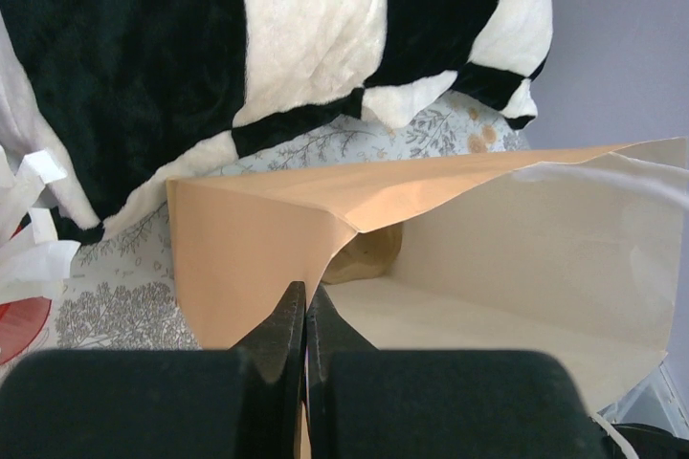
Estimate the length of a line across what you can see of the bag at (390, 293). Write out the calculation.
Real size ≈ 32.2 cm
Endpoints: (181, 310), (677, 272)
Apparent size = √((677 − 181)² + (310 − 272)²) = 497 px
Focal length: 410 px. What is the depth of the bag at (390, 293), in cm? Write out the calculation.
Depth = focal length × real size ÷ apparent size = 410 × 32.2 ÷ 497 = 26.6 cm
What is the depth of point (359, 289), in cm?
36.6
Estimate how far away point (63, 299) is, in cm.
32.2
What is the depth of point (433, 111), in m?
0.57
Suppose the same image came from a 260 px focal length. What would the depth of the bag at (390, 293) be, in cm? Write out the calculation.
Depth = focal length × real size ÷ apparent size = 260 × 32.2 ÷ 497 = 16.8 cm
